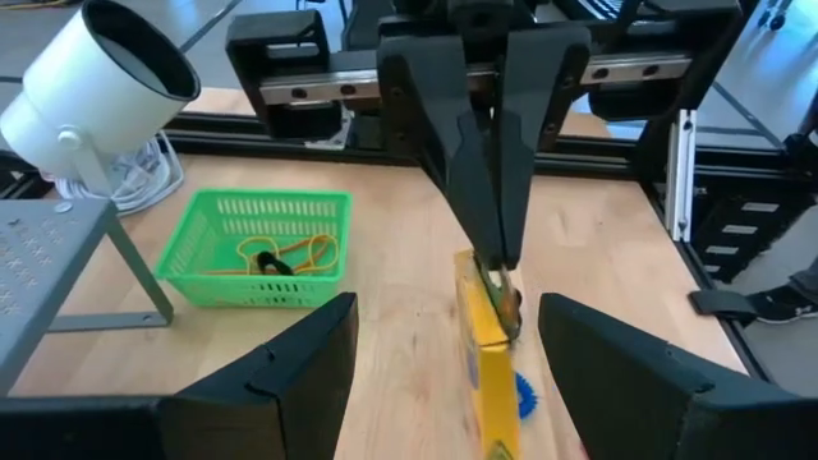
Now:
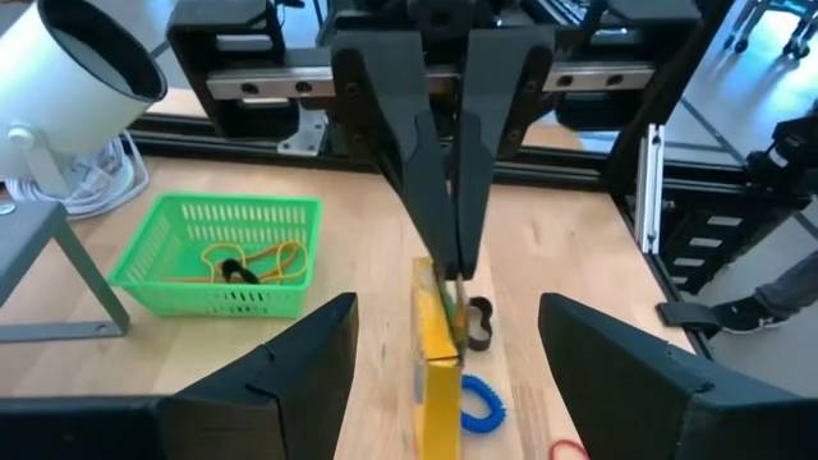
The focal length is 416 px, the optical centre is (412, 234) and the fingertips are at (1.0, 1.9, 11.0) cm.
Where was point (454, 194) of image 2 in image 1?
[496, 191]
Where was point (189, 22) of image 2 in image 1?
[247, 36]
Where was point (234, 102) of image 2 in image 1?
[282, 106]
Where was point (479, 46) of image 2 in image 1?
[518, 47]
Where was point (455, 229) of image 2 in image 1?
[499, 224]
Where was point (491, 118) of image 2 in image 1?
[531, 115]
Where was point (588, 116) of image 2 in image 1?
[623, 106]
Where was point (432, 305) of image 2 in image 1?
[477, 294]
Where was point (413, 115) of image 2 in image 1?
[456, 116]
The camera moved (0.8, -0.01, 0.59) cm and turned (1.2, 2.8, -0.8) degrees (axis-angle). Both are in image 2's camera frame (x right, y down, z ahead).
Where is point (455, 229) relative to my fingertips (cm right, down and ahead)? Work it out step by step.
In image 1: (499, 224)
Lens distortion: small
With the camera's turn undone = (499, 224) rotated by (-1.2, -2.8, 0.8) degrees = (478, 234)
Shift in x = 478 - 455 = 23 px
Pixels from centre = 478 - 412 = 66 px
Depth = (focal length * move right - pixels from centre * move ahead) / shift = (416 * 0.8 - 66 * 0.59) / 23 = (332.8 - 38.94) / 23 = 293.86 / 23 = 12.8 cm
Right of the camera = (x - centre x) * depth / focal length = (455 - 412) * 12.8 / 416 = 1.3 cm
Down from the camera = (y - centre y) * depth / focal length = (229 - 234) * 12.8 / 416 = -0.2 cm
From the fingertips = (right, down, depth) - fingertips = (1.3, -0.2, 12.8) - (1.0, 1.9, 11.0) = (0.3, -2.1, 1.8) cm
If I closed now, would that point be between the fingertips? no
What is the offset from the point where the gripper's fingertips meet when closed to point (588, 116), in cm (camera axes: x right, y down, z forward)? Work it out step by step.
In image 1: (623, 106)
Lens distortion: small, but the shift is too small to rely on once the turn is undone
Depth by eye: about 18.6 cm
Right of the camera = (x - centre x) * depth / focal length = (588 - 412) * 18.6 / 416 = 7.9 cm
Down from the camera = (y - centre y) * depth / focal length = (116 - 234) * 18.6 / 416 = -5.3 cm
From the fingertips = (right, down, depth) - fingertips = (7.9, -5.3, 18.6) - (1.0, 1.9, 11.0) = (6.9, -7.2, 7.6) cm
If I closed now, would that point be between the fingertips? no
